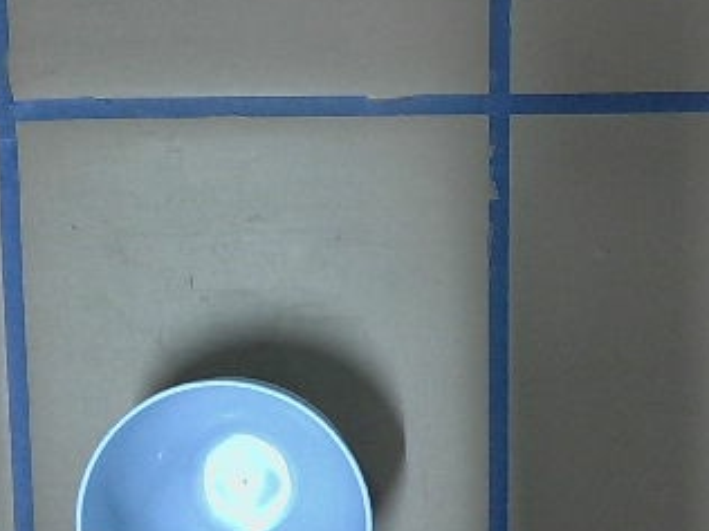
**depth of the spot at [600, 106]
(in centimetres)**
49 centimetres

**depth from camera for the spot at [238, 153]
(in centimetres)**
50 centimetres

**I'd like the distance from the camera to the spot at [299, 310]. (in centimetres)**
52 centimetres

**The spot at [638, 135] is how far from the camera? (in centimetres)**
49 centimetres

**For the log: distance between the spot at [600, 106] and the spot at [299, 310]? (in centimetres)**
18 centimetres

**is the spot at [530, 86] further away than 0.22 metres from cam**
yes

